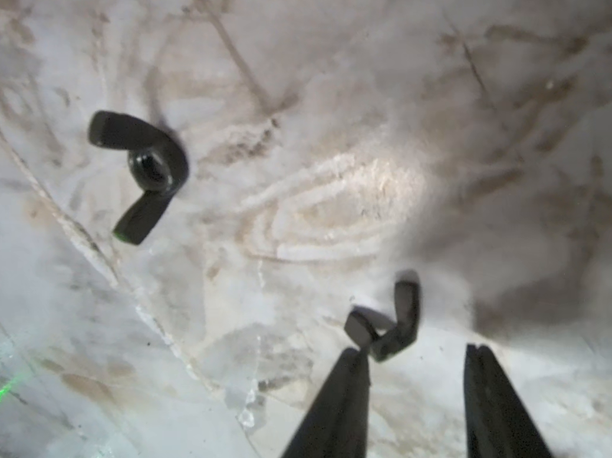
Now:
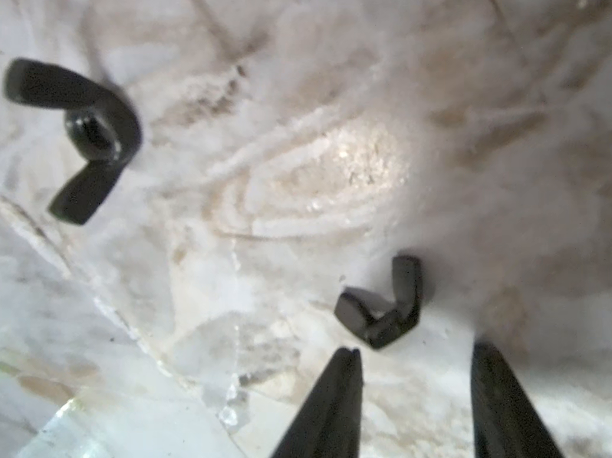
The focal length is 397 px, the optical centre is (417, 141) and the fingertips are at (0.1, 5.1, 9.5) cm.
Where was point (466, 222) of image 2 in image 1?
[457, 255]
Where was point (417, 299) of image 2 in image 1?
[415, 319]
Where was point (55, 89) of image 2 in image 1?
[124, 134]
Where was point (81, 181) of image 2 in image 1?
[138, 208]
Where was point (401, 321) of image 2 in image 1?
[401, 338]
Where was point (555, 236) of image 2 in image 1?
[532, 270]
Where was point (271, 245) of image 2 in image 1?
[292, 267]
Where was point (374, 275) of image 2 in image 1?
[379, 297]
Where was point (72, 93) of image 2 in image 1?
[137, 137]
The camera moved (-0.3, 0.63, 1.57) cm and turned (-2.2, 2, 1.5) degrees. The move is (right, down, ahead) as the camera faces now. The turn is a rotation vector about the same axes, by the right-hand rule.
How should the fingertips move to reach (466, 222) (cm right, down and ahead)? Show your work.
In image 1: (457, 255)
Lens distortion: small
Without the rotation = (457, 255) rotated by (2.2, -2, -1.5) degrees = (445, 237)
Shift in x = 445 - 466 = -21 px
Pixels from centre = 445 - 417 = 28 px
Depth = (focal length * move right - pixels from centre * move ahead) / shift = (397 * (-0.3) - 28 * 1.57) / (-21) = (-119.1 - 43.96) / (-21) = -163.06 / (-21) = 7.8 cm
Right of the camera = (x - centre x) * depth / focal length = (466 - 417) * 7.8 / 397 = 1.0 cm
Down from the camera = (y - centre y) * depth / focal length = (222 - 141) * 7.8 / 397 = 1.6 cm
From the fingertips = (right, down, depth) - fingertips = (1.0, 1.6, 7.8) - (0.1, 5.1, 9.5) = (0.9, -3.5, -1.7) cm
Would closing now pinch that exact spot? no
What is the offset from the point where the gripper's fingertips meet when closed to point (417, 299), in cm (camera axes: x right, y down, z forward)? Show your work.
In image 1: (415, 319)
Lens distortion: small
Without the rotation = (415, 319) rotated by (2.2, -2, -1.5) degrees = (406, 301)
Shift in x = 406 - 417 = -11 px
Pixels from centre = 406 - 417 = -11 px
Depth = (focal length * move right - pixels from centre * move ahead) / shift = (397 * (-0.3) - (-11) * 1.57) / (-11) = (-119.1 - (-17.27)) / (-11) = -101.83 / (-11) = 9.3 cm
Right of the camera: about 0.0 cm
Down from the camera: about 3.5 cm
From the fingertips = (right, down, depth) - fingertips = (0.0, 3.5, 9.3) - (0.1, 5.1, 9.5) = (-0.1, -1.6, -0.2) cm
Would closing now pinch that exact spot? maybe
